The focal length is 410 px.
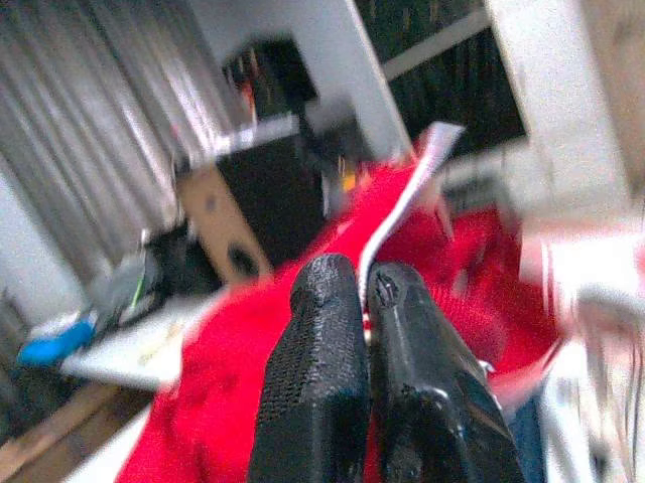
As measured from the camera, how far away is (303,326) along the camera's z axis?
6.8 cm

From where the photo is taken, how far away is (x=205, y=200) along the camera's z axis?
1.00 m

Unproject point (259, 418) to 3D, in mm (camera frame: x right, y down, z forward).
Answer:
(-10, 26, 61)

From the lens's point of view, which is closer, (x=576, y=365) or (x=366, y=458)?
(x=366, y=458)

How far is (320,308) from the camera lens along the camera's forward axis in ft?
0.23

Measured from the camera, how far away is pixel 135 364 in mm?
913

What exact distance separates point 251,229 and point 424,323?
89.7cm

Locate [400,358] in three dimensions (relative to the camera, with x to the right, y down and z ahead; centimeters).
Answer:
(1.2, 1.8, 6.3)

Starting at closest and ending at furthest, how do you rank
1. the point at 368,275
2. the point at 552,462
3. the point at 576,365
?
the point at 368,275, the point at 552,462, the point at 576,365

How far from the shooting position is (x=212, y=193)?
966 millimetres

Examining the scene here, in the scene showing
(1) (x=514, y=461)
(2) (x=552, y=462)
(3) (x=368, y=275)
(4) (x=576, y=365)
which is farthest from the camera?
(4) (x=576, y=365)

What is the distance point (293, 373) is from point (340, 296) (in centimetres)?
1.8

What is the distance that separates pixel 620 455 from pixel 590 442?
0.055 ft

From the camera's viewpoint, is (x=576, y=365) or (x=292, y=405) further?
(x=576, y=365)

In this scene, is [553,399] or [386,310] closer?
[386,310]

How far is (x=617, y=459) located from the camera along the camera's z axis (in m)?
0.27

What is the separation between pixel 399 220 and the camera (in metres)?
0.10

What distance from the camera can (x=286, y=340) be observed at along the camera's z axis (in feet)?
0.22

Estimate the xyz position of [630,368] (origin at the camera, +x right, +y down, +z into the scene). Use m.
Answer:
(0.262, 0.109, 0.349)

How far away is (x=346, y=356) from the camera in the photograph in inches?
2.43

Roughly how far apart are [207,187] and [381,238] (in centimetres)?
92.8

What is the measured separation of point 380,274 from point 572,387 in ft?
0.98
